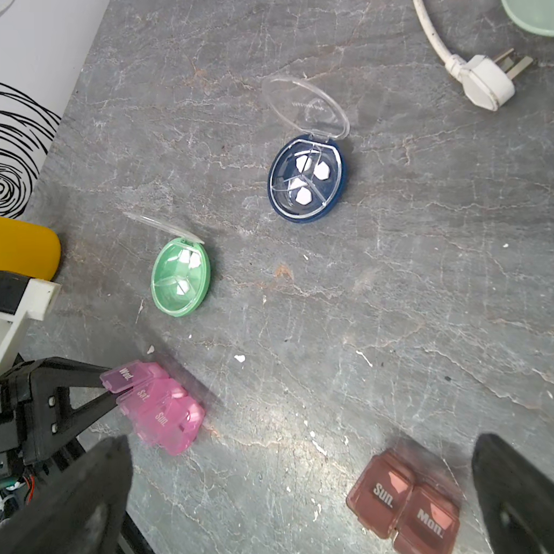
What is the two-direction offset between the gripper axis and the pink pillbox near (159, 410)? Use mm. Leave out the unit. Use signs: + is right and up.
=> -132, -186
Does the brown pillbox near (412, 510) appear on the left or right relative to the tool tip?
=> right
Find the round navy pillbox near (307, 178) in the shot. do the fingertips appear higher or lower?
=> lower
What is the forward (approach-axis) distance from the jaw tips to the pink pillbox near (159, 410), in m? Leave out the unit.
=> 0.171
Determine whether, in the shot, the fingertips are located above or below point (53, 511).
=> above
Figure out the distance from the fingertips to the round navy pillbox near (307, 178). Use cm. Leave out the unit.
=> 24.0
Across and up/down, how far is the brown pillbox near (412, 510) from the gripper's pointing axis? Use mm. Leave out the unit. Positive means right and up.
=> 64, -133
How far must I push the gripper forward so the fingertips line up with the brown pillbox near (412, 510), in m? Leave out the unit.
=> 0.061
